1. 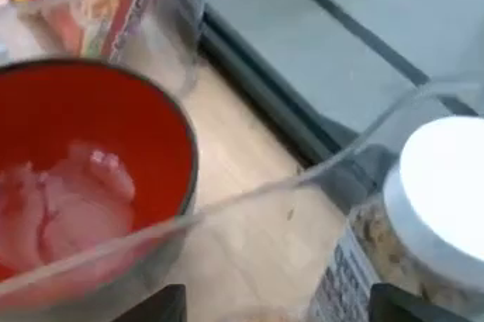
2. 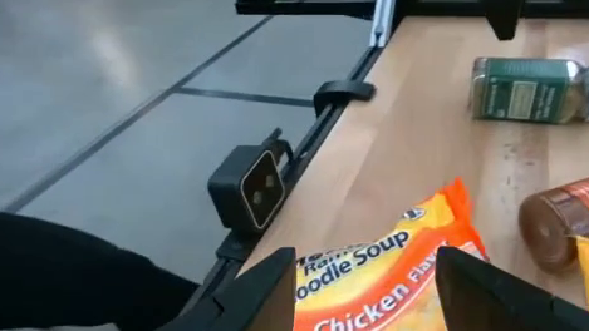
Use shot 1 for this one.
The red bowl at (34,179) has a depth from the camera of 7.7 inches.
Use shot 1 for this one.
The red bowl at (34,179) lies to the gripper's left.
